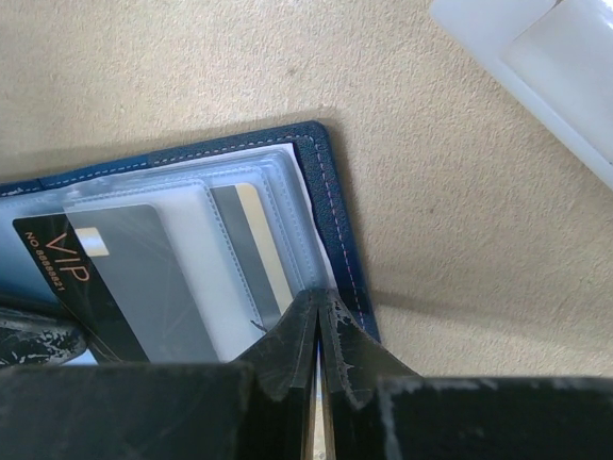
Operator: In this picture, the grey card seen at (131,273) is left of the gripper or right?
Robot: left
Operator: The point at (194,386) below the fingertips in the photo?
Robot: yes
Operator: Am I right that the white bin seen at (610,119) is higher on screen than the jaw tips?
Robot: yes
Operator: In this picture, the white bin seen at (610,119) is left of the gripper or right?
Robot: right
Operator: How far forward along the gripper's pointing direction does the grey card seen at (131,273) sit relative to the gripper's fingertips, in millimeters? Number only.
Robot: 13
